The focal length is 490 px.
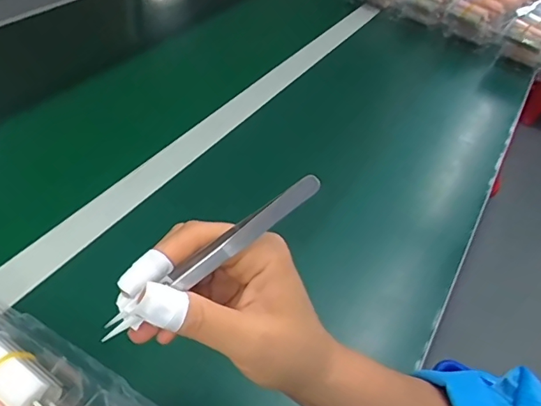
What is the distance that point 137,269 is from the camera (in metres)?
0.238

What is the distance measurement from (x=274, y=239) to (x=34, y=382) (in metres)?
0.161

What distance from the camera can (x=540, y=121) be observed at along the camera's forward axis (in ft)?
6.110

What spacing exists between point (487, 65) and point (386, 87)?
20.5 centimetres

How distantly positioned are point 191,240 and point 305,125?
1.009 metres

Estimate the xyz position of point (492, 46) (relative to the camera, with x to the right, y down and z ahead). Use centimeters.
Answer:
(39.3, -27.7, 87.3)

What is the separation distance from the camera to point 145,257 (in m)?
0.239

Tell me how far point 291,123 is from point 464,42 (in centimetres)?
44.3

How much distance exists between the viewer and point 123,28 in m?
1.604

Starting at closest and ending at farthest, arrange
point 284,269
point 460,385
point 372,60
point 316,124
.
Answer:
1. point 284,269
2. point 460,385
3. point 372,60
4. point 316,124

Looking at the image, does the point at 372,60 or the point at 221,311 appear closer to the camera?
the point at 221,311

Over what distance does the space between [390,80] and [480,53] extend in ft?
0.602

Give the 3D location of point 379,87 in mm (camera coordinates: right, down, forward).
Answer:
(232, -245, 1046)

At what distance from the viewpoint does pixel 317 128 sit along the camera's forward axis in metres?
1.214

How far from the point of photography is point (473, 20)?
875 millimetres

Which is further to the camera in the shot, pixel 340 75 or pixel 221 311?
pixel 340 75

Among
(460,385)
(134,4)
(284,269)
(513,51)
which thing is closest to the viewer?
(284,269)

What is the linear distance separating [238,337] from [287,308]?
0.099 ft

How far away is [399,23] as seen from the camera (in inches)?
36.48

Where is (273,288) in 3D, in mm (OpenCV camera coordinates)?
(1, 43, 245)

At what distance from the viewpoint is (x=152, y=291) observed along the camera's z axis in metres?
0.222

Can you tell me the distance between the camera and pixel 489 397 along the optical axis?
332mm

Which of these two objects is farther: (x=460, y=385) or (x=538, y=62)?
(x=538, y=62)
